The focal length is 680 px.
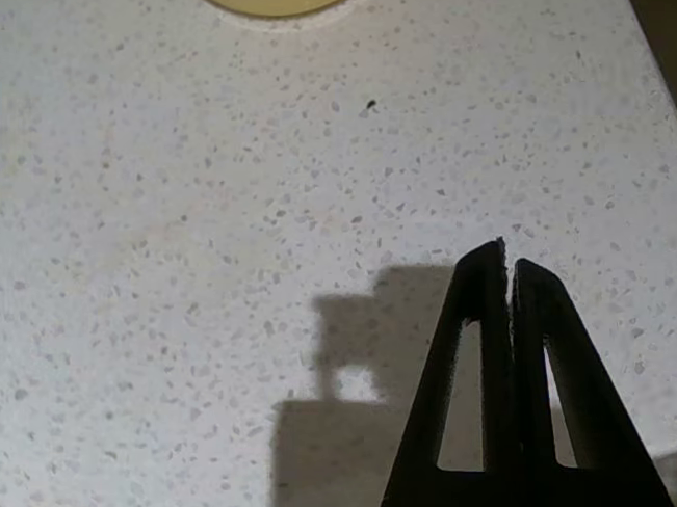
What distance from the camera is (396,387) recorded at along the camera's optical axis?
244mm

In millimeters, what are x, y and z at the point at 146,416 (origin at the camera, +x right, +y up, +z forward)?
(-69, -60, 255)

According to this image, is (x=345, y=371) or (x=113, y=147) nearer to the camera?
(x=345, y=371)

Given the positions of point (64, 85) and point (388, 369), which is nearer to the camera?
point (388, 369)

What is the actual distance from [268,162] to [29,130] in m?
0.11

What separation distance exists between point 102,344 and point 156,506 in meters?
0.07

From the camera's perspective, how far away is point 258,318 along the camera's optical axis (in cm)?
26.2

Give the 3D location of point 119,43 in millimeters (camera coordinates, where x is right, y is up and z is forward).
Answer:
(-95, 93, 323)

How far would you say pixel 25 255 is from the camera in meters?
0.29

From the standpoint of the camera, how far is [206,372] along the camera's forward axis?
0.26 meters

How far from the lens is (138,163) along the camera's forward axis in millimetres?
297

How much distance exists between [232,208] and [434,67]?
0.342 feet

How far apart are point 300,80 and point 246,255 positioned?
0.08 metres

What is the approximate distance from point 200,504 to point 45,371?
0.08 meters

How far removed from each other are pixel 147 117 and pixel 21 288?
0.09 meters

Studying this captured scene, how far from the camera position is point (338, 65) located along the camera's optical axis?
301mm

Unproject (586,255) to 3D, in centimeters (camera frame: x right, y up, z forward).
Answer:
(9.5, 0.0, 24.9)

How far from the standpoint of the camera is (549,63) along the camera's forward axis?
0.28 metres

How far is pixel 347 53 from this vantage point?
0.992 feet

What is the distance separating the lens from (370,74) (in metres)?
0.30
